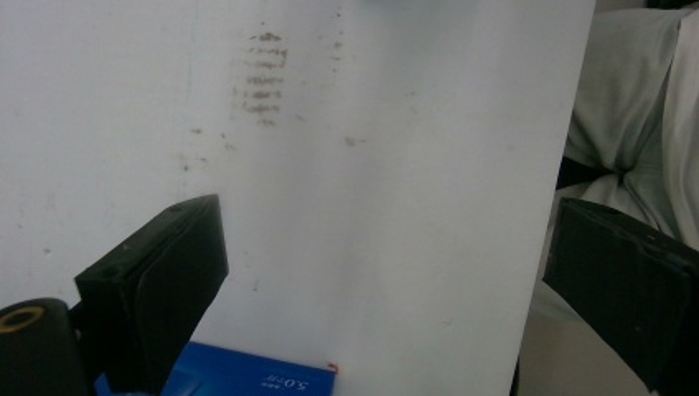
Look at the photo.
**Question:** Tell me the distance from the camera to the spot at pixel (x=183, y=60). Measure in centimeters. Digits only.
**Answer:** 28.6

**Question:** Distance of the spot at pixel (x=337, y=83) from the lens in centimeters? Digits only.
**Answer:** 27.8

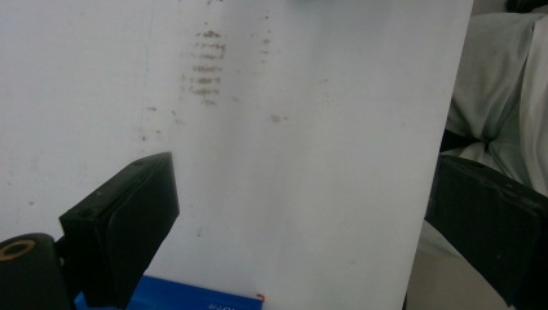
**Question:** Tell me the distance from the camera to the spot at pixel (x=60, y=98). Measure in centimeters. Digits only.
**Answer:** 28.8

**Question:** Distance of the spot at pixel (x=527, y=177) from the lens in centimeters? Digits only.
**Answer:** 37.1

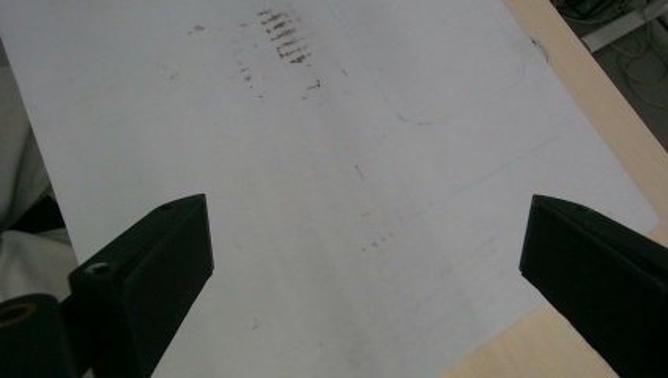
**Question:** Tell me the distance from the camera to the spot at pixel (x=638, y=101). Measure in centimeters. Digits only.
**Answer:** 133.5

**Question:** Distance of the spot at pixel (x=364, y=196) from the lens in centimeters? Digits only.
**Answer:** 31.0

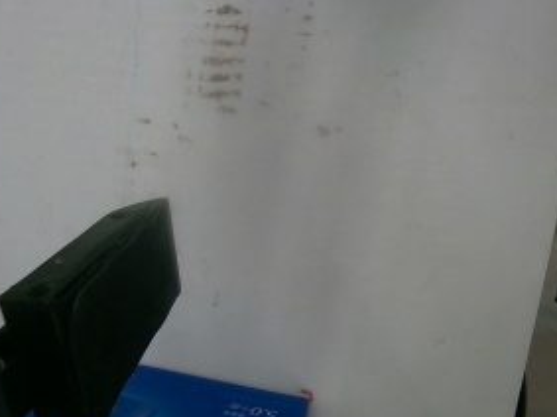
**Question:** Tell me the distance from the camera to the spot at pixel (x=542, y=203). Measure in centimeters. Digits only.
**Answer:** 26.3

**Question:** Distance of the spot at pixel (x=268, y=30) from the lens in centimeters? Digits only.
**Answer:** 28.6

